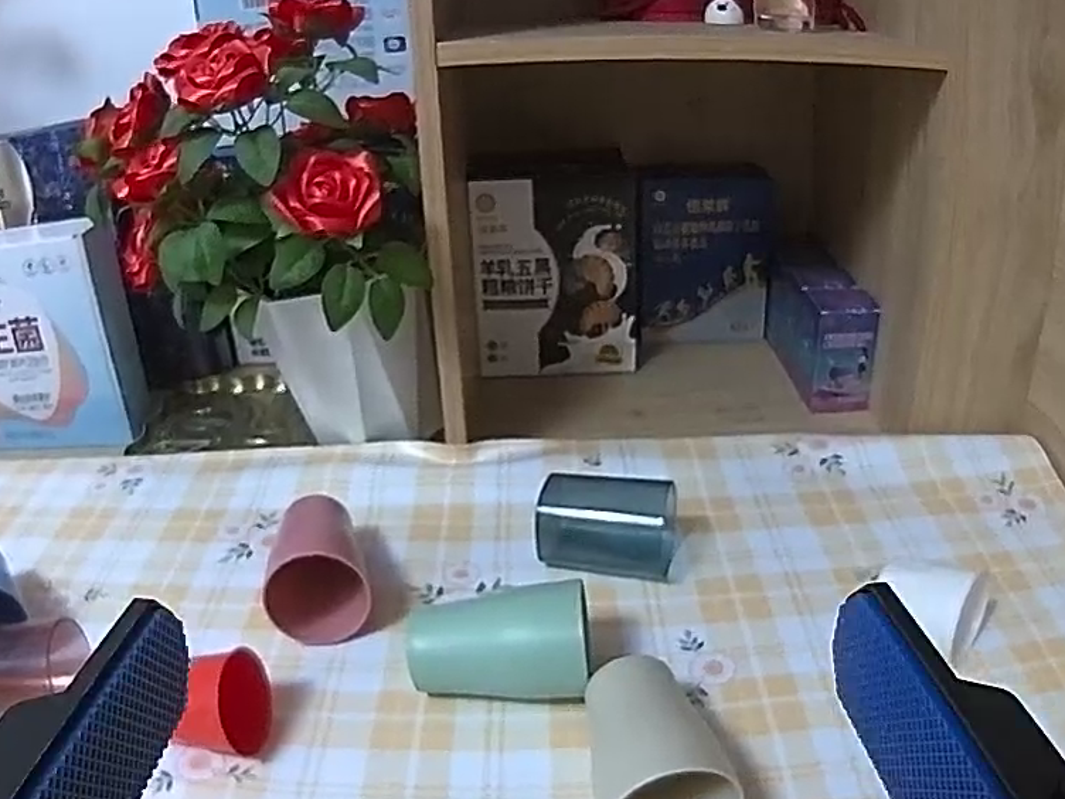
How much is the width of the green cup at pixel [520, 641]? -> 63 millimetres
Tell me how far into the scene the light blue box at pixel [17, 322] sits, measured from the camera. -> 815 millimetres
